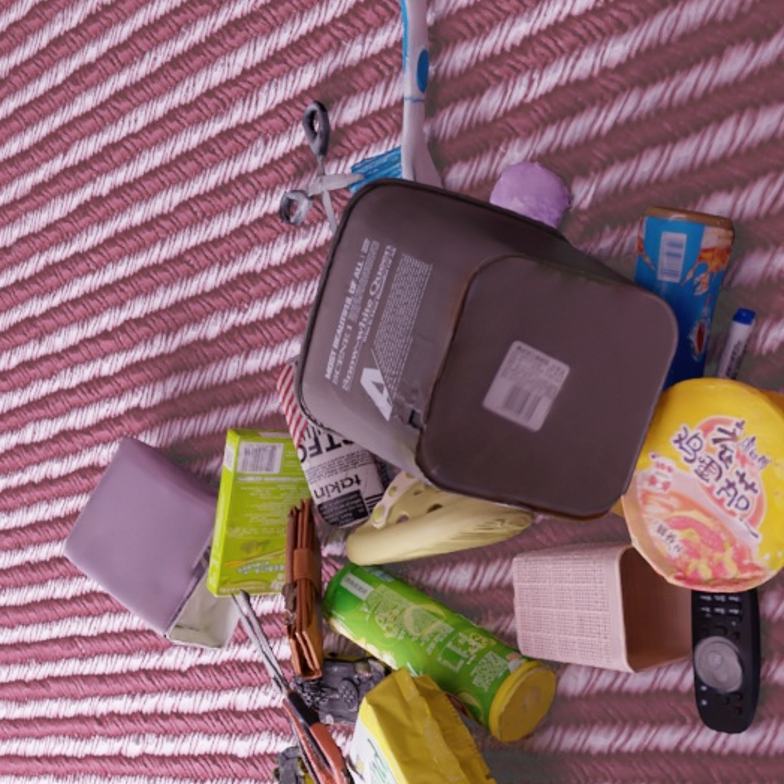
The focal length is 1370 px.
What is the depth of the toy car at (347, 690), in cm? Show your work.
Opposite edges: (371, 657), (326, 724)
Real size parallel to the image plane ≈ 7.3 cm
Size in pixels = sqrt((371 - 326)^2 + (724 - 657)^2) = 81 px
Depth = focal length * real size / size in pixels = 1370 * 7.3 / 81 = 123.5 cm
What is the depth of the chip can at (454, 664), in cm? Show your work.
Opposite edges: (327, 586), (547, 714)
Real size parallel to the image plane ≈ 21.2 cm
Size in pixels = sqrt((547 - 327)^2 + (714 - 586)^2) = 255 px
Depth = focal length * real size / size in pixels = 1370 * 21.2 / 255 = 113.9 cm
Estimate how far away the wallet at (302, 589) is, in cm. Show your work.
Opposite edges: (299, 503), (305, 680)
Real size parallel to the image plane ≈ 15.6 cm
Size in pixels = sqrt((305 - 299)^2 + (680 - 503)^2) = 177 px
Depth = focal length * real size / size in pixels = 1370 * 15.6 / 177 = 120.7 cm
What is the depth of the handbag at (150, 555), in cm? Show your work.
Opposite edges: (77, 518), (237, 621)
Real size parallel to the image plane ≈ 18.8 cm
Size in pixels = sqrt((237 - 77)^2 + (621 - 518)^2) = 190 px
Depth = focal length * real size / size in pixels = 1370 * 18.8 / 190 = 135.6 cm
